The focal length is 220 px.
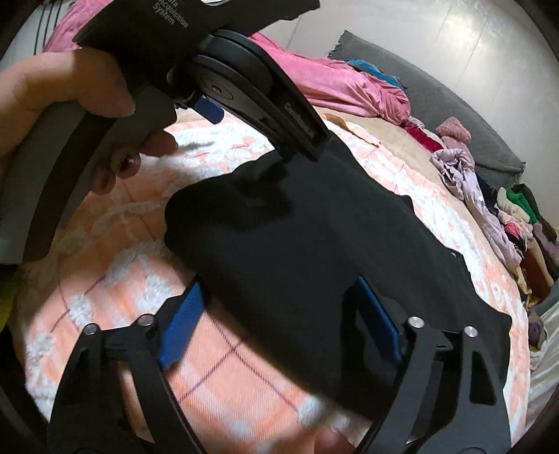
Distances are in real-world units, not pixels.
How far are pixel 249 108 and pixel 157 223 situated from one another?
0.094m

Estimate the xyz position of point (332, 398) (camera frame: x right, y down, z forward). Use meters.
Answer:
(0.030, 0.099, 0.088)

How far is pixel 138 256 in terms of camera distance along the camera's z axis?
0.108m

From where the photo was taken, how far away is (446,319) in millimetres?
137

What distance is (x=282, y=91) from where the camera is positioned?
0.085m

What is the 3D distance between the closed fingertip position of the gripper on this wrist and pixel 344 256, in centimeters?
4.6

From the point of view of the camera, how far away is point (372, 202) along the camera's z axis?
0.634 feet

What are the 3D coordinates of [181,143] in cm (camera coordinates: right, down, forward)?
(-10.5, -8.6, 20.5)

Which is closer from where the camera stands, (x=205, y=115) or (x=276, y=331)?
(x=276, y=331)

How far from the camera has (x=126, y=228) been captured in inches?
4.54

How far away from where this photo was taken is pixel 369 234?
0.166 meters

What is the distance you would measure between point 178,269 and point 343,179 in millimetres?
163

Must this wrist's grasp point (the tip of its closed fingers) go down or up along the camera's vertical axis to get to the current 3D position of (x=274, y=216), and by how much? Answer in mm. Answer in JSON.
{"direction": "up", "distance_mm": 41}

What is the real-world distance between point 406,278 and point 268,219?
122 millimetres

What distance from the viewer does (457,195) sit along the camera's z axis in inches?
24.38

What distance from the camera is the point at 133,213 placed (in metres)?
0.124

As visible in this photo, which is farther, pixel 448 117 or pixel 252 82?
pixel 448 117

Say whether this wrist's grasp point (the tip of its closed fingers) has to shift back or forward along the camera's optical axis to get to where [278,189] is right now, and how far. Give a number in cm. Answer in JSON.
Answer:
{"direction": "forward", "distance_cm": 3.2}

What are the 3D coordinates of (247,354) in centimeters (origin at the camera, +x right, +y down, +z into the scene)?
(-1.7, 7.0, 9.8)

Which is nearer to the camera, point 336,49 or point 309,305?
point 309,305

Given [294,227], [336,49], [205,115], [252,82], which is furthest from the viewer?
[336,49]

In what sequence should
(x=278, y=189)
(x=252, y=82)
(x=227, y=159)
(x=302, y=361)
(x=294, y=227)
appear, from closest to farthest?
(x=252, y=82) < (x=302, y=361) < (x=294, y=227) < (x=278, y=189) < (x=227, y=159)

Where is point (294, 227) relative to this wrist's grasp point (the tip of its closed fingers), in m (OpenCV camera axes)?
(0.009, -0.034, 0.011)

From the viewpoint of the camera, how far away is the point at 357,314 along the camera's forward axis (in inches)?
4.50

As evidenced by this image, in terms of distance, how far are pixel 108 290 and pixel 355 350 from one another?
14.2 cm

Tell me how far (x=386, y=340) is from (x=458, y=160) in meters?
1.140

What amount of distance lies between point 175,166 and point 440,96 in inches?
83.68
